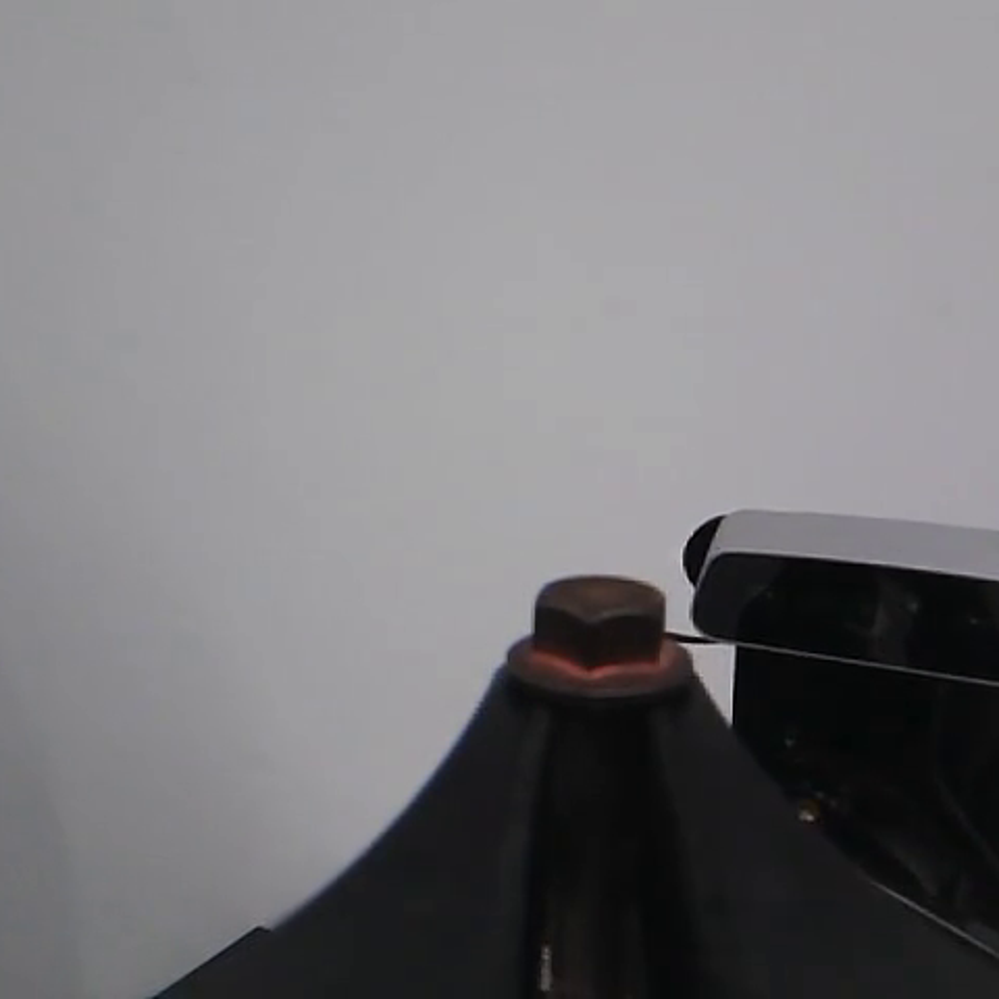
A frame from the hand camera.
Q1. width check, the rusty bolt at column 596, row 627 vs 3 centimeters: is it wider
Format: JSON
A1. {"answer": false}

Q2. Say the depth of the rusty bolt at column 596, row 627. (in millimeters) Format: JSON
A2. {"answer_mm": 106}

